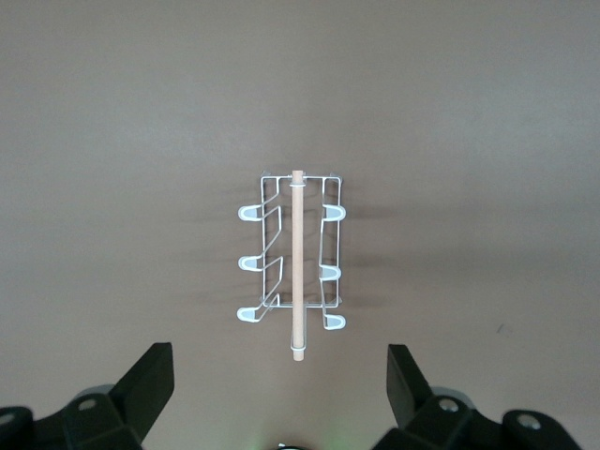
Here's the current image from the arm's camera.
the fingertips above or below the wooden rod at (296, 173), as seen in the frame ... below
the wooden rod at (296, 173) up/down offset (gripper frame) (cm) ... up 10
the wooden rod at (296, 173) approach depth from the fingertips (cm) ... 29
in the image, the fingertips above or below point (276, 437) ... above
